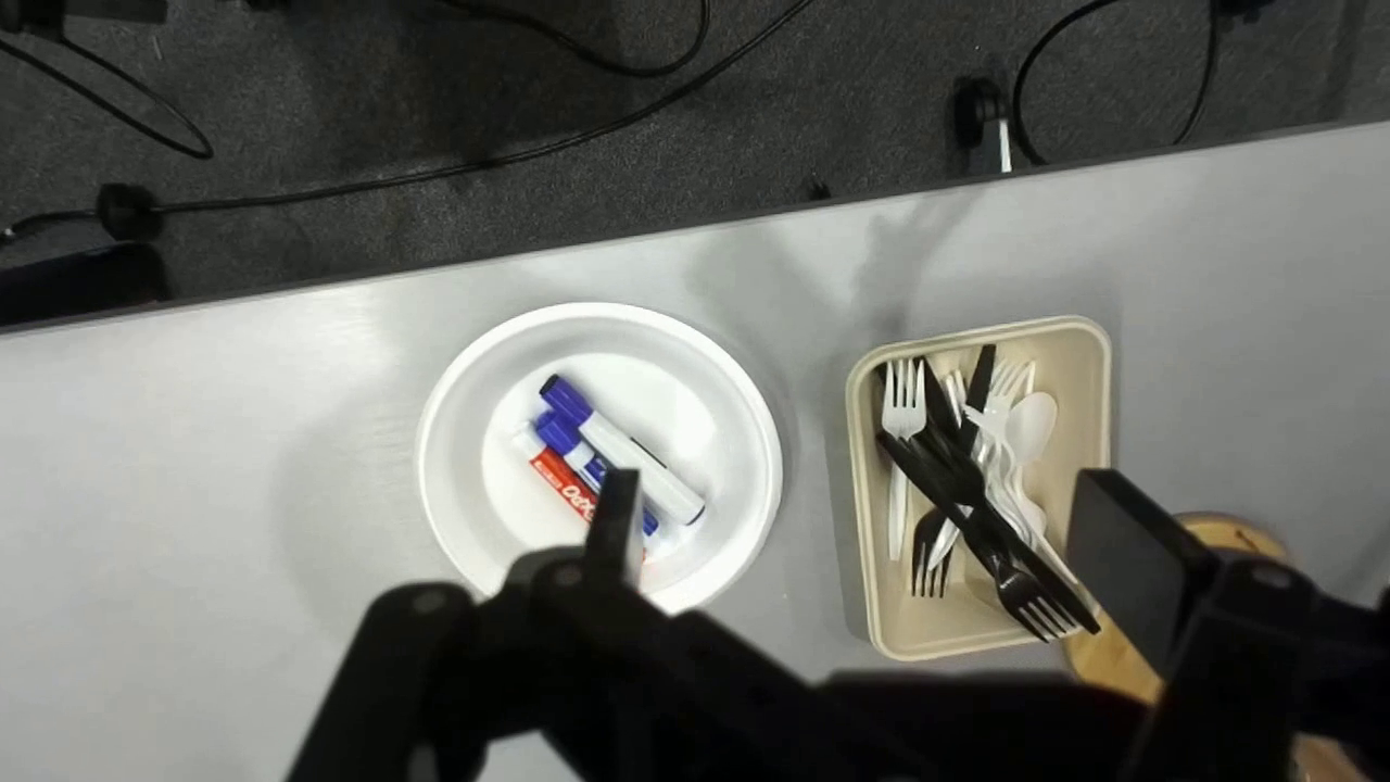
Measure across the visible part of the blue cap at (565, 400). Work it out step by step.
True span: about 3.4 cm
Opposite edges: (546, 381), (586, 421)
Span in pixels = sqrt((586 - 546)^2 + (421 - 381)^2) = 57 px
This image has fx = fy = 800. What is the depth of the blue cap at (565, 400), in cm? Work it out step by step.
Distance = focal length * true span / span in pixels = 800 * 3.4 / 57 = 47.7 cm
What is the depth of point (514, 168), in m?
1.15
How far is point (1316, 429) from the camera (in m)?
0.53
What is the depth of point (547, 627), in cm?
10.8
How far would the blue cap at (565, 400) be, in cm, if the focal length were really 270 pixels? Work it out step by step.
Distance = focal length * true span / span in pixels = 270 * 3.4 / 57 = 16.1 cm
